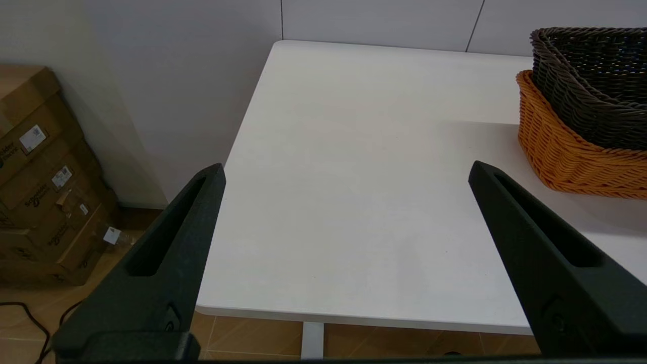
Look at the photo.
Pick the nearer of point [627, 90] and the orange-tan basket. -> The orange-tan basket.
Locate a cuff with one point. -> No cuff in this image.
